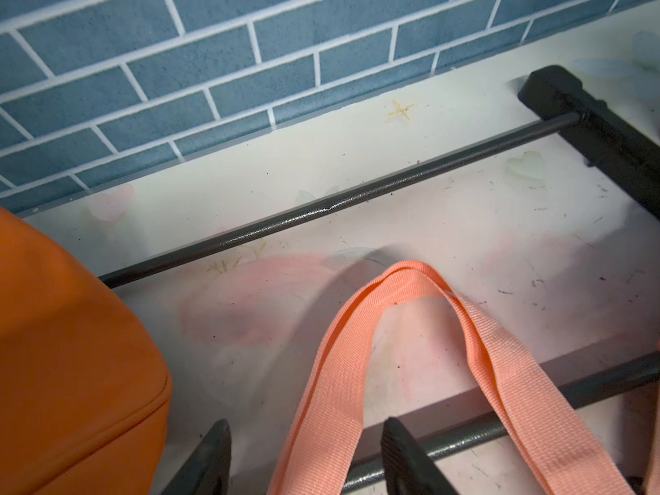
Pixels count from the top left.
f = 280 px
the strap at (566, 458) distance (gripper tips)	5.4 inches.
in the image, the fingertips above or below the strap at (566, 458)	Above.
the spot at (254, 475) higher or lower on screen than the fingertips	Lower.
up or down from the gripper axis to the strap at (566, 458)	Down.
